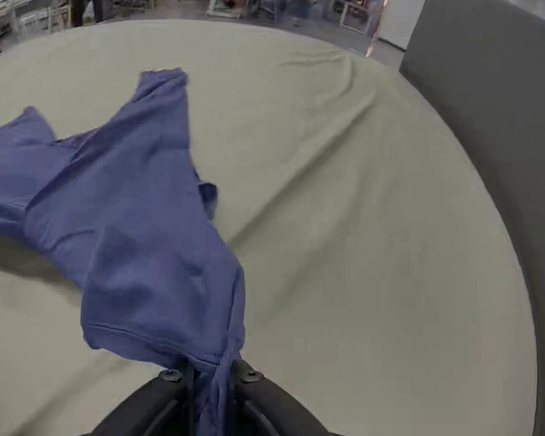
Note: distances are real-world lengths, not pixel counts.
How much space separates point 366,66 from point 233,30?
47.1 centimetres

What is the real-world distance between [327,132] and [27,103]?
1.889ft

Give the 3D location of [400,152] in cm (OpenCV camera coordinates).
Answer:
(23.8, -12.2, 43.1)

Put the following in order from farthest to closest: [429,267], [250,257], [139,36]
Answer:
[139,36]
[429,267]
[250,257]

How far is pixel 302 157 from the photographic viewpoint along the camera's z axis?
1.104 ft

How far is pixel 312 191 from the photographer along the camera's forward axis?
30.2cm

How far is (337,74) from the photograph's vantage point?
0.62 meters

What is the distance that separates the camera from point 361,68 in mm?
746

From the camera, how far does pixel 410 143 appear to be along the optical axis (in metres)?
0.47

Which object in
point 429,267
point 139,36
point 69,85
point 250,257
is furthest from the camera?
point 139,36

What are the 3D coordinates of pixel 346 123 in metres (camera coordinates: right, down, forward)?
(0.136, -0.167, 0.433)

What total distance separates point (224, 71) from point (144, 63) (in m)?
0.18

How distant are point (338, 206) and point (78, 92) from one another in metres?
0.49

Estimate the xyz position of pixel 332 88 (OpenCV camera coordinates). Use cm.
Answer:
(14.6, -29.0, 53.2)

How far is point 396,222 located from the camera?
313 mm

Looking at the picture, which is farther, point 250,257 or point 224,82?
point 224,82

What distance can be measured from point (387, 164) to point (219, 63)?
39.7 centimetres

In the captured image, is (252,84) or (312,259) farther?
(252,84)

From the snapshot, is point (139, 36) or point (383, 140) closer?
point (383, 140)

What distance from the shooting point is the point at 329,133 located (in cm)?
39.5

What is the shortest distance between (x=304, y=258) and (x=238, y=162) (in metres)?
0.14

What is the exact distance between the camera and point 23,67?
0.43m

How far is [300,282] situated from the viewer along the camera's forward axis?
22.9 centimetres
